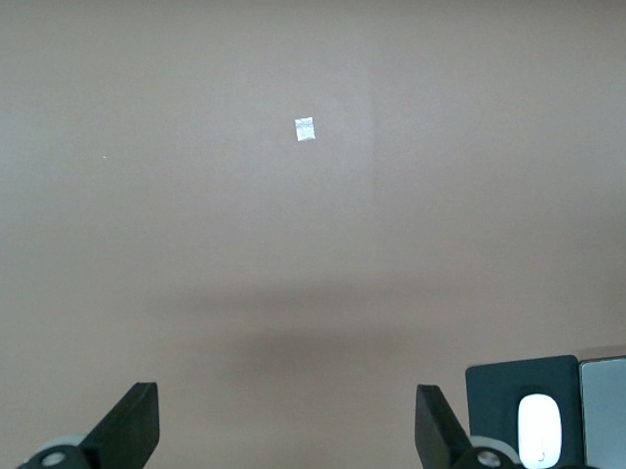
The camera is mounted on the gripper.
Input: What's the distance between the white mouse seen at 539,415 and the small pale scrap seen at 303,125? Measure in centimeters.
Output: 52.5 cm
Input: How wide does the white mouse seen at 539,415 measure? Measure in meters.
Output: 0.061 m
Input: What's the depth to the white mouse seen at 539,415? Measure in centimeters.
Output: 61.4 cm
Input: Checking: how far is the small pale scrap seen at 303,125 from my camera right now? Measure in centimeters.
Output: 59.6 cm
